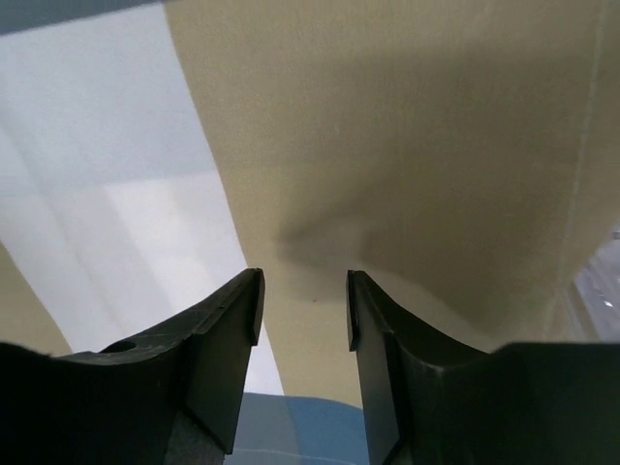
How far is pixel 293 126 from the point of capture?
0.130 meters

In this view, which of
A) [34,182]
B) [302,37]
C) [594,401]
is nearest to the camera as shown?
[594,401]

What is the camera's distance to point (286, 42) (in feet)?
0.382

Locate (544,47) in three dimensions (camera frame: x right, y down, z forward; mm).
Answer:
(62, -50, 102)

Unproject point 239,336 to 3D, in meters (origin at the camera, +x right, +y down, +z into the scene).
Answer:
(-0.025, 0.034, 0.120)

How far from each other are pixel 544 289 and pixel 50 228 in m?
0.213

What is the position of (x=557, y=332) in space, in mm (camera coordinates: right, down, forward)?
(95, 41, 149)

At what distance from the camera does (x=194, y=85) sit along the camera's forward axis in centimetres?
12.9

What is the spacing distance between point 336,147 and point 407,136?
0.079 feet

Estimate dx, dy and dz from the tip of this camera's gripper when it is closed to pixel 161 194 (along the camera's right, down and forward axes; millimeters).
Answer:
(-57, -33, 3)

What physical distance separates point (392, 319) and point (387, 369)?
2.3 cm

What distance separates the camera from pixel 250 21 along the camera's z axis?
11.6cm

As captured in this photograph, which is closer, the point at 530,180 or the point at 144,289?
the point at 530,180

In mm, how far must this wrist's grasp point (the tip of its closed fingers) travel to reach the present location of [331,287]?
19

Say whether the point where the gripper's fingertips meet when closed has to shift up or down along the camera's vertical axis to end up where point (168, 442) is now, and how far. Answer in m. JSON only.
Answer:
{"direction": "down", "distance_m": 0.019}

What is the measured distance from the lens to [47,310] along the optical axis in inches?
8.52

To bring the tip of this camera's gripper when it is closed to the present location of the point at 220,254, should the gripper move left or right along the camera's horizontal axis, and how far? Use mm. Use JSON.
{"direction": "left", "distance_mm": 36}

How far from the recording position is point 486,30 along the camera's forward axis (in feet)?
0.340

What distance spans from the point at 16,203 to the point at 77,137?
0.057 m

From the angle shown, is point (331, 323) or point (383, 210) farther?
point (331, 323)

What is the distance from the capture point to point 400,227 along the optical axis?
0.463 feet

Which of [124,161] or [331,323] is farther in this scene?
[331,323]

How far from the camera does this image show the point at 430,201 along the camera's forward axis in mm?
133

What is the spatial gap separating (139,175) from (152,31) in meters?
0.054

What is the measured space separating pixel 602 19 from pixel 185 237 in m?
0.155

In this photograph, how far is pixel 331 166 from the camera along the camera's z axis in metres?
0.135

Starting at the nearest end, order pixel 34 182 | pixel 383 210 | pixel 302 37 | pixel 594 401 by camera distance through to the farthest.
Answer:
pixel 594 401 → pixel 302 37 → pixel 383 210 → pixel 34 182
